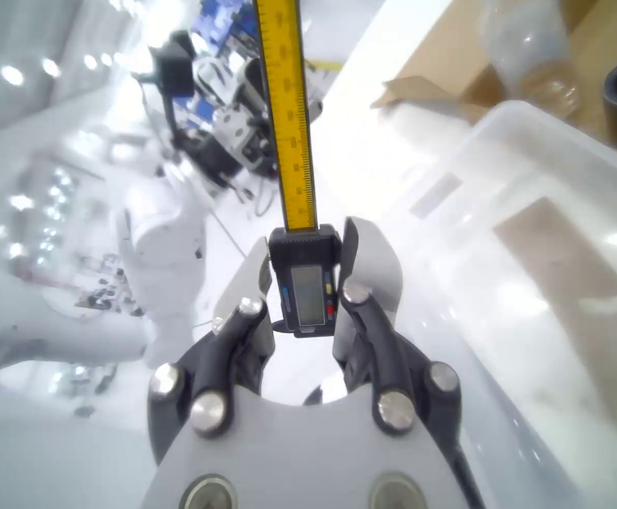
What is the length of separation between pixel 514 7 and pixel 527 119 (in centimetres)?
9.1

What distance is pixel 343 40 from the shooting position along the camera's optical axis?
2.61 meters

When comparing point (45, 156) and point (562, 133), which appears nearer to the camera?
point (562, 133)

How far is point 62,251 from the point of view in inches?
142.87

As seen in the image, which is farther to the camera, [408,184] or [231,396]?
[408,184]

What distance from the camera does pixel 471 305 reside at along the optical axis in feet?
0.91

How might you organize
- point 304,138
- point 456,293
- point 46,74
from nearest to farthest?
point 304,138 < point 456,293 < point 46,74

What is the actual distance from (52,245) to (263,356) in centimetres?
521.5

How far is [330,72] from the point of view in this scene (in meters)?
2.61

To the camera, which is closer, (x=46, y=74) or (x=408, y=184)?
(x=408, y=184)

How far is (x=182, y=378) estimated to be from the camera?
0.232 ft

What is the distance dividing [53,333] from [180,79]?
417 millimetres

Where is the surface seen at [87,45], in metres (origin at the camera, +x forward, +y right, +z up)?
(3.343, -3.429, 3.220)

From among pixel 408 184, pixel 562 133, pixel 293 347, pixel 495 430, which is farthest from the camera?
pixel 293 347

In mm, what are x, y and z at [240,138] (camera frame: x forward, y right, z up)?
(273, -78, 131)

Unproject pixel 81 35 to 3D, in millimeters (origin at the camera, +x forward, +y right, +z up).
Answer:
(3254, -3484, 3332)

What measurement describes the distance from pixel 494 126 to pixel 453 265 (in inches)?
6.35

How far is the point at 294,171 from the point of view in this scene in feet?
0.36

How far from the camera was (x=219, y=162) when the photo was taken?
0.944 ft

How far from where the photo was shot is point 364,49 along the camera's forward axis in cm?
65.5

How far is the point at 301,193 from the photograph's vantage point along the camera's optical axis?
0.377 ft

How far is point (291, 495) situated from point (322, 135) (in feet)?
2.52

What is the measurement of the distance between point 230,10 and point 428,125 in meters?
4.28
